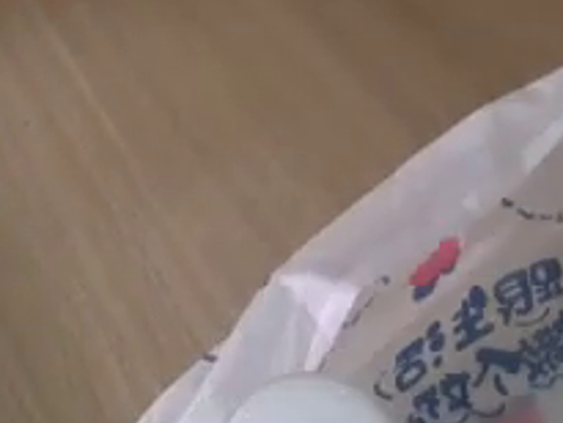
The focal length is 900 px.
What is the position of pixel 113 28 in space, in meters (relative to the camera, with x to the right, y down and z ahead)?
(-0.101, -0.110, 0.537)

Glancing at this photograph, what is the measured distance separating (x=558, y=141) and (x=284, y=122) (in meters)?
0.197

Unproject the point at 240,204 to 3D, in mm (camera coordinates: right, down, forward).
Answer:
(-20, -3, 436)

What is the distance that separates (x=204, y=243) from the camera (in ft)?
1.391

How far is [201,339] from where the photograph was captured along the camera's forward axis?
391mm

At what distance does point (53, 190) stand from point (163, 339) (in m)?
0.114

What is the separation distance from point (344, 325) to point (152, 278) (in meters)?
0.161

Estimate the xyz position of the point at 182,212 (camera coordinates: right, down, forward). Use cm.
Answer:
(-4.8, 0.1, 43.8)

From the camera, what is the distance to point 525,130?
292mm

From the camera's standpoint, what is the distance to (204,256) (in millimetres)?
419

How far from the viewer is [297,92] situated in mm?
479

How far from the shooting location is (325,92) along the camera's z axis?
18.76 inches

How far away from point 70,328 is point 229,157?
11.8 centimetres

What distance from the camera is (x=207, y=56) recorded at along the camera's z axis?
0.508 metres

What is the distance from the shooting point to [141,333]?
1.306ft

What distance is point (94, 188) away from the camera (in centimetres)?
45.7

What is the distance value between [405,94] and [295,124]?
0.059 metres

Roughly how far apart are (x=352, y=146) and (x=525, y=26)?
121 mm
